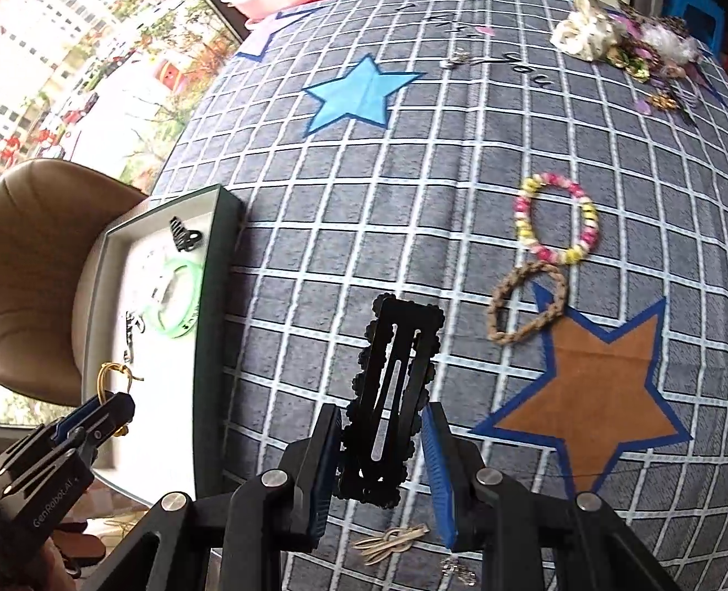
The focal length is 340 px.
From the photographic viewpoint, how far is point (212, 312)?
10.18 inches

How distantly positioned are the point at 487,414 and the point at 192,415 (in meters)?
0.21

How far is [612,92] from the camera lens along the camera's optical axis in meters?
0.22

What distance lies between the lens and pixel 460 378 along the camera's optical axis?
0.20 metres

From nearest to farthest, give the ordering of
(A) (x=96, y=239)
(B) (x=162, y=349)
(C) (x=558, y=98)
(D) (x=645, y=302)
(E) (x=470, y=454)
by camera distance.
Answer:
(E) (x=470, y=454), (D) (x=645, y=302), (C) (x=558, y=98), (B) (x=162, y=349), (A) (x=96, y=239)

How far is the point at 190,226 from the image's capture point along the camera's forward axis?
319 mm

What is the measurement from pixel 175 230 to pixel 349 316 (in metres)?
0.20

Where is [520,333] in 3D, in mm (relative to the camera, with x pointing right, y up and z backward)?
(98, -22, -195)

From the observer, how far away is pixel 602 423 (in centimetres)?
16.6

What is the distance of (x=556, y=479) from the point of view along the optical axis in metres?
0.17

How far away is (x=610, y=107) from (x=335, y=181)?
274mm

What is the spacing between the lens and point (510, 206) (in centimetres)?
22.5

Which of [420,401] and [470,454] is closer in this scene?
[470,454]

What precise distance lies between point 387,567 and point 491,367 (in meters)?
0.16

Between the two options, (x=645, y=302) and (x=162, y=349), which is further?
(x=162, y=349)

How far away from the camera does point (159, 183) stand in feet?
1.22

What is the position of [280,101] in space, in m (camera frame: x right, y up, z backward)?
(-0.097, 0.226, -0.339)

